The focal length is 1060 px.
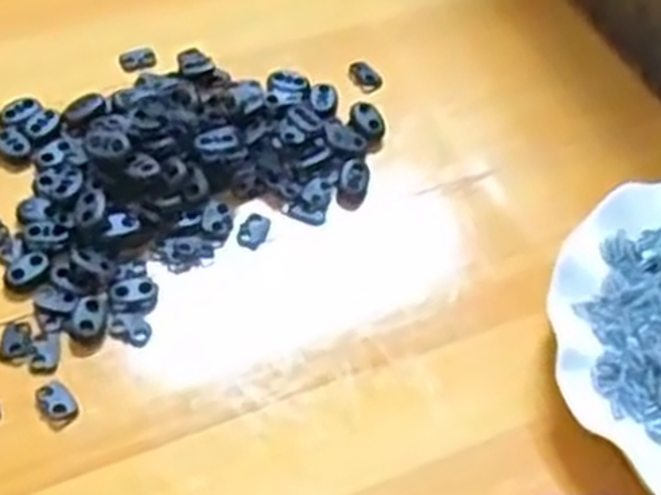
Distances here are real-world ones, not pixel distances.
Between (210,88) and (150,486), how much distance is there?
0.709 ft

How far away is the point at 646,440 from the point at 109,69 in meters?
0.32

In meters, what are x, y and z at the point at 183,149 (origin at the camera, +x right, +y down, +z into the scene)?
(-0.067, -0.044, 0.482)

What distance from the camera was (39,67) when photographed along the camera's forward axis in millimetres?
542

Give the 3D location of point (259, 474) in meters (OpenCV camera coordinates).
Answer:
(-0.028, 0.089, 0.415)

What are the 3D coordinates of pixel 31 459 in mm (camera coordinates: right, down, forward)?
(-116, 82, 409)

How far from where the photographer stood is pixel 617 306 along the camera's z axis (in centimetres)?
45.3

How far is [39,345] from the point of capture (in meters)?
0.44

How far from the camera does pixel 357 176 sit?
0.50 metres

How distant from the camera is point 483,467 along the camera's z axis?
16.55 inches

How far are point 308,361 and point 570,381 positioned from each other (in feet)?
0.35

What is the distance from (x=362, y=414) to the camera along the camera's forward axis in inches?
17.06

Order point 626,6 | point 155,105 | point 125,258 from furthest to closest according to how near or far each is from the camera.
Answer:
1. point 626,6
2. point 155,105
3. point 125,258

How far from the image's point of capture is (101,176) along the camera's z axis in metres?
0.48

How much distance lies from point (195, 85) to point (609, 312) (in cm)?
23.1

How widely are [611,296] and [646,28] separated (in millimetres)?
173

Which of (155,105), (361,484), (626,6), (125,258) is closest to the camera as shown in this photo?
(361,484)

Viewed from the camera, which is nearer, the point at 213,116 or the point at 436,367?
the point at 436,367

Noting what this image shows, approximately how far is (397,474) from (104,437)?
0.12m

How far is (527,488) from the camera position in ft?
1.36

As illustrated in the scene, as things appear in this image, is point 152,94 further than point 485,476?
Yes

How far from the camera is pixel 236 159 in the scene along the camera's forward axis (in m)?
0.49

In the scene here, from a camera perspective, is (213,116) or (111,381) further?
(213,116)
